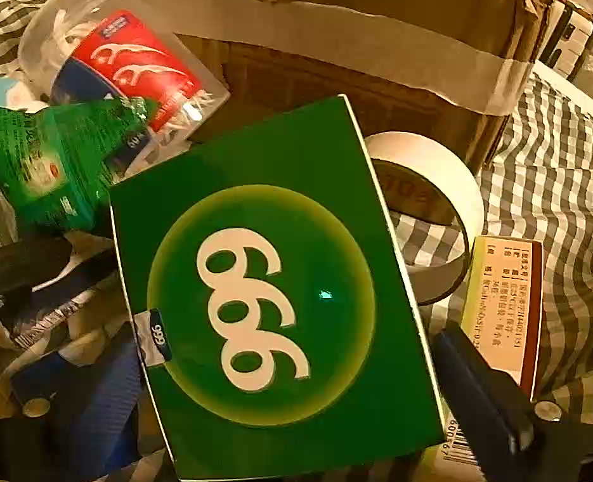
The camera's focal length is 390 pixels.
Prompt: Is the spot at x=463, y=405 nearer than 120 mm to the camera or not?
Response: Yep

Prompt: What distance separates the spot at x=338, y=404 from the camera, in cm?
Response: 9.1 cm from the camera.

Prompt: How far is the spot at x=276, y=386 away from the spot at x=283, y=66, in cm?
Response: roughly 14.3 cm

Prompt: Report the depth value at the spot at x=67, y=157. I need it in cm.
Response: Around 11.8 cm.

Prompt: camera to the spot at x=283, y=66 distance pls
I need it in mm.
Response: Its depth is about 173 mm.

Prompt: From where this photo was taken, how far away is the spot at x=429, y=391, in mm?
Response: About 87 mm.

